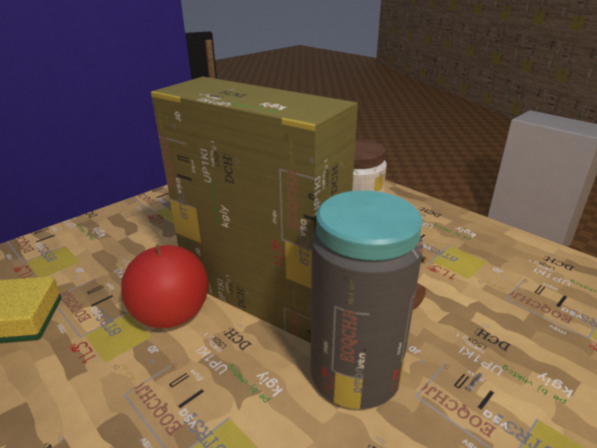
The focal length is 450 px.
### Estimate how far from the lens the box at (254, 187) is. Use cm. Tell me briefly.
34.6 centimeters or so.

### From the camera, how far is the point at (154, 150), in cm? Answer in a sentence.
That's 98.7 centimeters.

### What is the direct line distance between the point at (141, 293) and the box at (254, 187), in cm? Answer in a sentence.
The distance is about 13.2 centimeters.

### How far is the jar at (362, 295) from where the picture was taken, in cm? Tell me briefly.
Roughly 27.4 centimeters.

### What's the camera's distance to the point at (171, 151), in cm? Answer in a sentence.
That's 38.3 centimeters.

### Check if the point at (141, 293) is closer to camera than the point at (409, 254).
no

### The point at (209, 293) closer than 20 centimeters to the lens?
no

